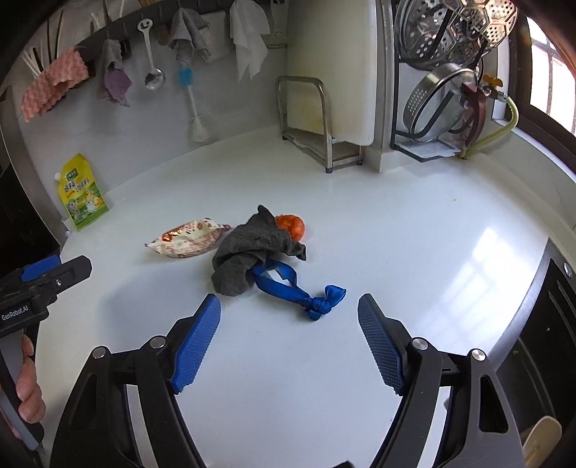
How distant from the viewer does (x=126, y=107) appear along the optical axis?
31.2 centimetres

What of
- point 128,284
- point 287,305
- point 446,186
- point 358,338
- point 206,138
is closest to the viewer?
point 358,338

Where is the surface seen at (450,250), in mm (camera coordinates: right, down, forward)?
(209, 5, 232)

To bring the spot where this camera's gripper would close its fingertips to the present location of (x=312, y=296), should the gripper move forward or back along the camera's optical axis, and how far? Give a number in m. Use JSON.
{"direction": "forward", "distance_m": 0.088}

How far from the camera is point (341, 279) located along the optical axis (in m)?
0.227

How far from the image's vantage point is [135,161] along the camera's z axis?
0.404 metres

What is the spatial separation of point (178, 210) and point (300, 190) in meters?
0.216

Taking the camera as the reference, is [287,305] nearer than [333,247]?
Yes

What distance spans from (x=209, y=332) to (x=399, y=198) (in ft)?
1.058

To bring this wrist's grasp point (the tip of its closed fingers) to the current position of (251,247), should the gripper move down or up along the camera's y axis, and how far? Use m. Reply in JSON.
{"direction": "up", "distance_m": 0.035}

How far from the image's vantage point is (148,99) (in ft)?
1.067

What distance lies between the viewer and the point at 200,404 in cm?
14.9

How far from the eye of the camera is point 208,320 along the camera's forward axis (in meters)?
0.096

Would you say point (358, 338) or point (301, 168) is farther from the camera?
point (301, 168)

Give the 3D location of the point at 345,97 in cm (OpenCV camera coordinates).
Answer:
(7.9, -21.0, 25.3)

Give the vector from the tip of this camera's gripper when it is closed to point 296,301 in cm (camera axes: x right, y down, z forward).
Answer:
(0.6, 1.6, 7.7)

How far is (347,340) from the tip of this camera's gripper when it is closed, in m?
0.088

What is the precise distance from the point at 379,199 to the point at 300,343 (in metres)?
0.239

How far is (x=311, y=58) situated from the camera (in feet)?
0.921

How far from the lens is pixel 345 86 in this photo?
0.243 m

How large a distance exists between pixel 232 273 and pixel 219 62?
1.458ft

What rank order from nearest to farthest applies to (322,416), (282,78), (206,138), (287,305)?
(322,416) → (287,305) → (282,78) → (206,138)

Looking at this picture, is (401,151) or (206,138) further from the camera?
(206,138)

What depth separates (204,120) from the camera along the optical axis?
16.42 inches

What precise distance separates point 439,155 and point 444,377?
1.252 ft

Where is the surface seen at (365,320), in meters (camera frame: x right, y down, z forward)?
(0.038, 0.037, 0.102)

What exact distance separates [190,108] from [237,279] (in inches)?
16.40
